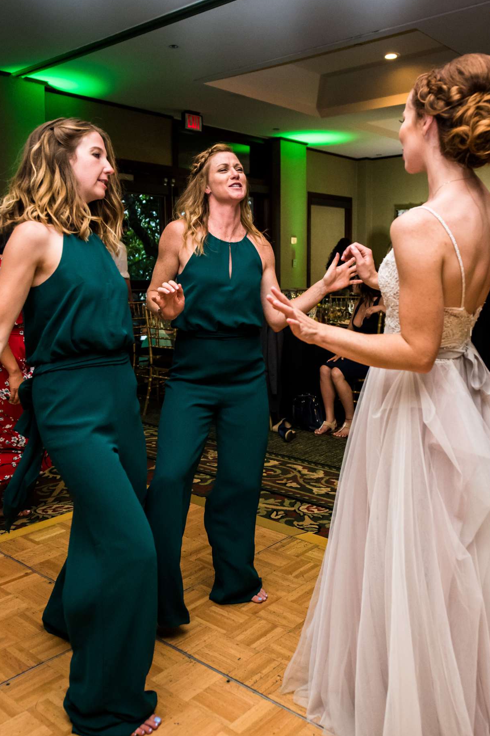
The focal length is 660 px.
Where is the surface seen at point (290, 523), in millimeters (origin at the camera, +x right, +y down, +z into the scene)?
(228, 771, 3365)

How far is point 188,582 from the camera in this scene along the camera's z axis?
2776 mm

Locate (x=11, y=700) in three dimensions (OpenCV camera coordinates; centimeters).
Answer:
(-69, 97, 203)

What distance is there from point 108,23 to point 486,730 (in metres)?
5.95

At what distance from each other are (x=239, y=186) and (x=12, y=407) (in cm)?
173

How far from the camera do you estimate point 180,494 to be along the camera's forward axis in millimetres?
2290

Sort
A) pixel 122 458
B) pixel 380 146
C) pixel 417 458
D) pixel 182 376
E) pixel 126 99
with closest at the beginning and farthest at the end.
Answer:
pixel 417 458
pixel 122 458
pixel 182 376
pixel 126 99
pixel 380 146

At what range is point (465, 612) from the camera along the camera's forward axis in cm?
156

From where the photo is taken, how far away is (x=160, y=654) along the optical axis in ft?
7.42

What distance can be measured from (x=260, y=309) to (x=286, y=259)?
872 cm

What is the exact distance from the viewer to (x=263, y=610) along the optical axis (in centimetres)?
253

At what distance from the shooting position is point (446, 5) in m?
5.26

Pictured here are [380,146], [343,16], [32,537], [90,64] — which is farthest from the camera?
[380,146]

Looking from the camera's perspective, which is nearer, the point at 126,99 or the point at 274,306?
the point at 274,306

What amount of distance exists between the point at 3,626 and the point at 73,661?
70 centimetres

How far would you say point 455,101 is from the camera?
1.46 m

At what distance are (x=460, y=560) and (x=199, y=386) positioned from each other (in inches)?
44.3

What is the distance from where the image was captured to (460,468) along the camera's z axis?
1586 mm

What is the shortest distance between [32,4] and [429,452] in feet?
17.5

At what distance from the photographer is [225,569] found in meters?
2.54

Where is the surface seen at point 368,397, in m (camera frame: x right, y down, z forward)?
(0.33, 0.08, 1.77)

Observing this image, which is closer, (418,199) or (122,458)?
(122,458)

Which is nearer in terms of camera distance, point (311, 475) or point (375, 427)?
point (375, 427)
